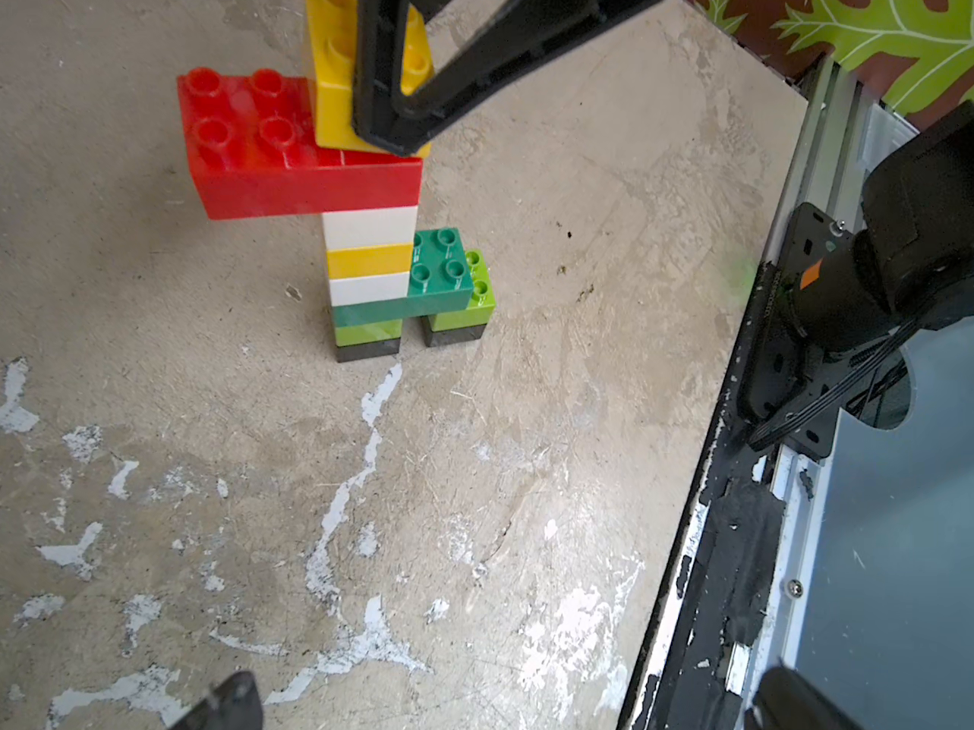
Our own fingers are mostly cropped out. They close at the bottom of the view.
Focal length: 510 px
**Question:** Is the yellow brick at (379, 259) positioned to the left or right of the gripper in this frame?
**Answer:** left

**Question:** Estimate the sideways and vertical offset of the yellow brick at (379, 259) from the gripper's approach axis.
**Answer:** 0.05 metres to the left and 0.05 metres up

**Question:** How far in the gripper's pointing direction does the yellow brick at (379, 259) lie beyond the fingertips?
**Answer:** 0.13 metres

